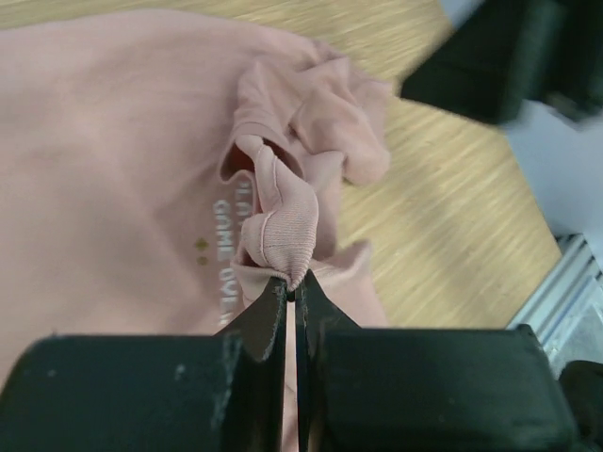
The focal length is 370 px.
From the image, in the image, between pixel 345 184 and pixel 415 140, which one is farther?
pixel 415 140

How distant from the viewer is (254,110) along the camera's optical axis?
0.31 metres

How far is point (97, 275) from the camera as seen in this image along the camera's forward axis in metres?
0.28

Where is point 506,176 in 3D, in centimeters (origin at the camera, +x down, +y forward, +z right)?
(-7.3, 51.7, 28.7)

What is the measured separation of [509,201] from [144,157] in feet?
1.53

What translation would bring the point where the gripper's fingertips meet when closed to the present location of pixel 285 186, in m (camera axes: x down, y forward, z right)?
(-0.037, 0.017, -0.004)

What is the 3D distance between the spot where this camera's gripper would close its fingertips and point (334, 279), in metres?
0.19

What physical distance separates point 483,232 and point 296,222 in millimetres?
409

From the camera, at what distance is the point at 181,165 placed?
1.049ft

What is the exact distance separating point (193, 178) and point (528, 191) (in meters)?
0.47

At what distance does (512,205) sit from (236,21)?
0.43m

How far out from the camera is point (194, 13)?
34.4 cm

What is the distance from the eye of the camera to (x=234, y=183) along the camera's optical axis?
1.099 ft

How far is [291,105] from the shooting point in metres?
0.35

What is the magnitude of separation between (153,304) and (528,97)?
28.3cm

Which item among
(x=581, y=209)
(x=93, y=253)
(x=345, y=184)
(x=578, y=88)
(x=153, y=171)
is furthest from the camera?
(x=581, y=209)

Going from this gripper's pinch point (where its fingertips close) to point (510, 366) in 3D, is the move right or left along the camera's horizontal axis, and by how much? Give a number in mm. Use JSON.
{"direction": "right", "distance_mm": 22}

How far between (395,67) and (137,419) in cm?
49.0

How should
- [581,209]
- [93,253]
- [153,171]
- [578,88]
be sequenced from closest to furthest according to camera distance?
[578,88] < [93,253] < [153,171] < [581,209]

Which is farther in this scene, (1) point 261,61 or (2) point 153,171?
(1) point 261,61

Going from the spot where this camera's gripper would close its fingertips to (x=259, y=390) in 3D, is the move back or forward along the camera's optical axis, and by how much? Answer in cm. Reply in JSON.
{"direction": "back", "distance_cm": 9.9}

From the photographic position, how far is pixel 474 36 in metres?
0.18

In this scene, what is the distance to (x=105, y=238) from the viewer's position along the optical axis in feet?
0.94

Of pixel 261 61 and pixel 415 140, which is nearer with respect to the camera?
pixel 261 61

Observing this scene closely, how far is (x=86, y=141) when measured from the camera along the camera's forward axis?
11.39 inches

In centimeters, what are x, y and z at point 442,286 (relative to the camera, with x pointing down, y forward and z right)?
(6.9, 43.5, 16.5)

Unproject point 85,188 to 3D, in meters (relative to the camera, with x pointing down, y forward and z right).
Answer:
(-0.030, 0.284, -0.168)
